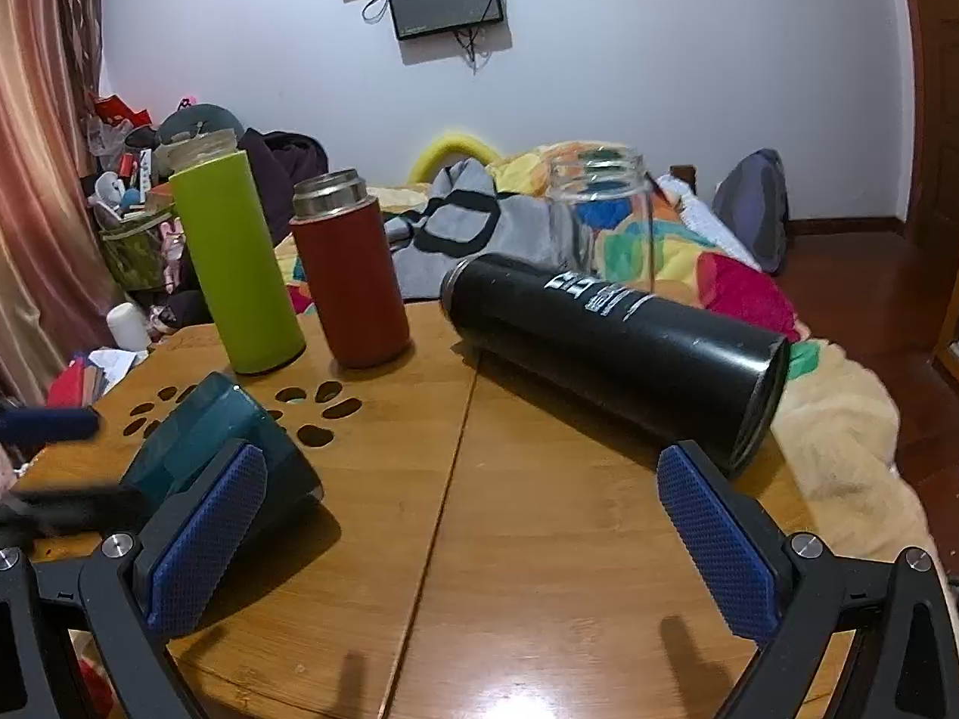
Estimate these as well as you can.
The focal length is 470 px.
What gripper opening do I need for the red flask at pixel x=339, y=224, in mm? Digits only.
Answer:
58
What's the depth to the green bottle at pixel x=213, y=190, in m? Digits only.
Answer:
0.283
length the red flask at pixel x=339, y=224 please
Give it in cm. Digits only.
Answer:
13.1
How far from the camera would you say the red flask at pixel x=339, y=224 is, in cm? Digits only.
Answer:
27.5
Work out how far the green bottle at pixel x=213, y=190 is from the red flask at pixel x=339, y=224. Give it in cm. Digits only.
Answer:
10.1
